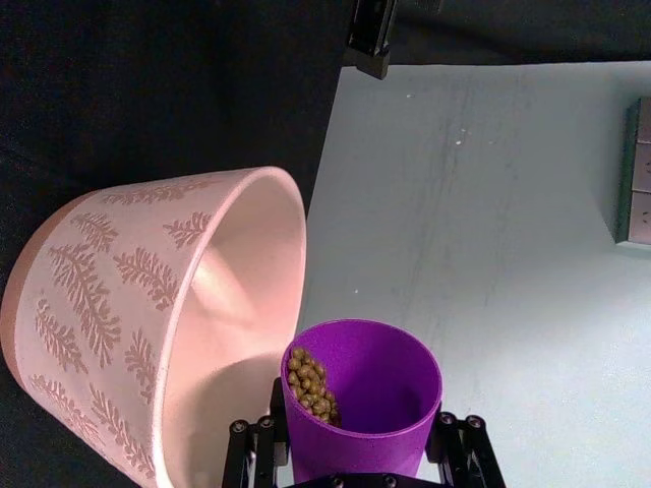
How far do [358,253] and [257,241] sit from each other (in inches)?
22.30

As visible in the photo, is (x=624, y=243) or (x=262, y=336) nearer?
(x=262, y=336)

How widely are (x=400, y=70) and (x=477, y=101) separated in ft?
0.555

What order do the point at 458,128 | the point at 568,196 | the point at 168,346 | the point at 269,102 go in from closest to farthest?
the point at 168,346
the point at 269,102
the point at 568,196
the point at 458,128

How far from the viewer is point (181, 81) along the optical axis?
21.4cm

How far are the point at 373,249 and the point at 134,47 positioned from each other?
2.061 feet

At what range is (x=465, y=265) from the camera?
0.735m

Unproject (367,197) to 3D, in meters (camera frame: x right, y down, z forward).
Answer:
(0.085, -0.093, 0.791)

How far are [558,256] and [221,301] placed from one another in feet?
2.218

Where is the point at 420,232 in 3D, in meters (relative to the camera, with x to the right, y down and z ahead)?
(0.182, -0.024, 0.760)

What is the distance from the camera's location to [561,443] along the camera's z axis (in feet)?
2.156

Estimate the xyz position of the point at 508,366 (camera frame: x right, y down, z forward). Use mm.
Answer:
(319, 212, 692)

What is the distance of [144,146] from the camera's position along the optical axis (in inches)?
7.67

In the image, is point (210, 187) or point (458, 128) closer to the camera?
point (210, 187)

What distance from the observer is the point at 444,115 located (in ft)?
2.598

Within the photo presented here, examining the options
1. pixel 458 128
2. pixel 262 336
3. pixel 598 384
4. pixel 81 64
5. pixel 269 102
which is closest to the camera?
pixel 81 64

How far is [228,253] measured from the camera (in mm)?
224

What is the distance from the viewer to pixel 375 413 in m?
0.161

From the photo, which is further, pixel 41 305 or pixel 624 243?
pixel 624 243

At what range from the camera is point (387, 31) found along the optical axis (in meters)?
0.215

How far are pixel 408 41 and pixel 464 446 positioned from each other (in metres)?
0.739

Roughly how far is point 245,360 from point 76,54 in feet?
0.529

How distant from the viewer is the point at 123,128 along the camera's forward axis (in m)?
0.179
